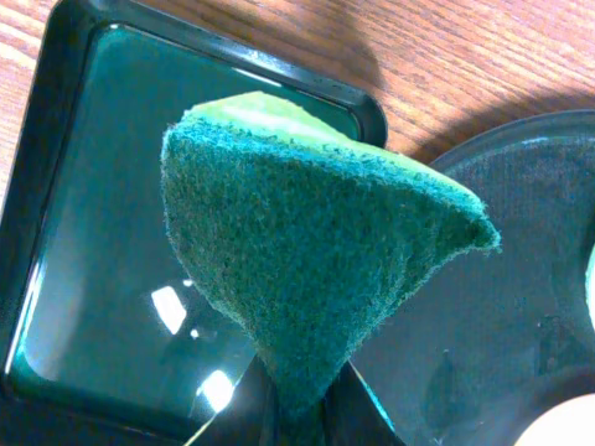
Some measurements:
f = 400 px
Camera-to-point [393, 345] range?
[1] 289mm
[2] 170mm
1
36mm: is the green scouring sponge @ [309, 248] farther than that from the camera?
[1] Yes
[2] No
1
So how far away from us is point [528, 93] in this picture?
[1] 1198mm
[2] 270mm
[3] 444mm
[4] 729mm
2
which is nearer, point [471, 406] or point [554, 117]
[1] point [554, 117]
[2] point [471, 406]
1
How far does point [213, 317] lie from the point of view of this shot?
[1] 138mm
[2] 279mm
2
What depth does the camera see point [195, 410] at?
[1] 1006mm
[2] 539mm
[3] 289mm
3
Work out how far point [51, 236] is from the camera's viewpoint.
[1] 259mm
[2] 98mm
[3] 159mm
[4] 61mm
1
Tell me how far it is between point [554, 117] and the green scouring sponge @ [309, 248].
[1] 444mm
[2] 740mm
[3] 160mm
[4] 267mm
4
